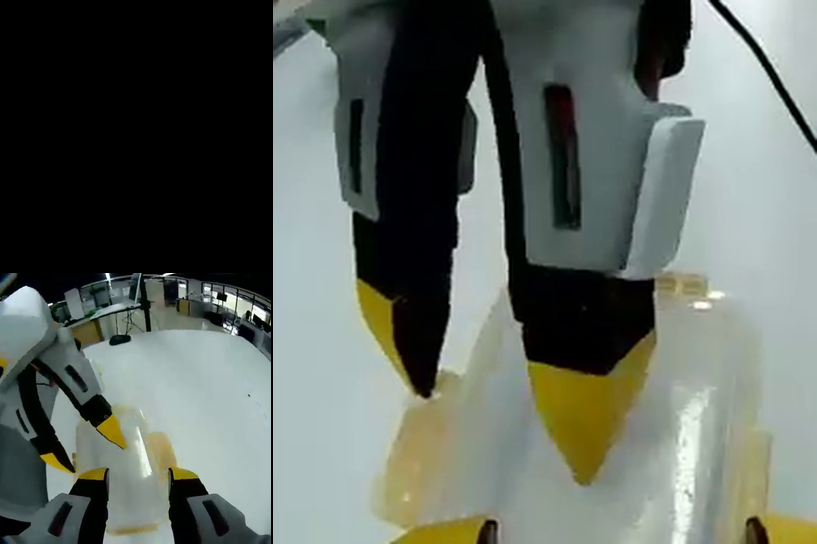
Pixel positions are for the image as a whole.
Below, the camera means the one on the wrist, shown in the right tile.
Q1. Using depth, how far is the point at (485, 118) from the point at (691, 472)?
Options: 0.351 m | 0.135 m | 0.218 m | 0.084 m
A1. 0.351 m

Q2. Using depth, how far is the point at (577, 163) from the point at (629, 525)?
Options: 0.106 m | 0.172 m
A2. 0.172 m

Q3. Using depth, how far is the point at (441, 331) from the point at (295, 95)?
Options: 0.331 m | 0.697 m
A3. 0.697 m

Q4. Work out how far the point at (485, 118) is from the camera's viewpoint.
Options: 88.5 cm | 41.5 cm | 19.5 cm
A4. 41.5 cm

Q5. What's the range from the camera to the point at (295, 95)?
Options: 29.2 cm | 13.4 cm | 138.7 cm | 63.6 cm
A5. 63.6 cm

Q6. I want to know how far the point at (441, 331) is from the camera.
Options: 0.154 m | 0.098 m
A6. 0.154 m

